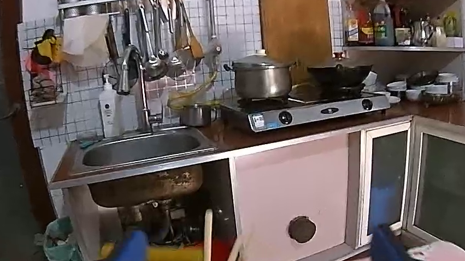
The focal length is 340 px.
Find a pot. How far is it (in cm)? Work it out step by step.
Position in the image: (259, 76)
Edge pixels: (234, 75), (289, 72)
Size in the image = √((289 − 234)² + (75 − 72)²) = 55 px
Real size ≈ 22.9 cm
Distance = focal length × real size / size in the image = 340 × 22.9 / 55 = 141.6 cm
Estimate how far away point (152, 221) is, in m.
1.536
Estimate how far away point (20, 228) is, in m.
1.410
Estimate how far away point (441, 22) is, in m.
1.700
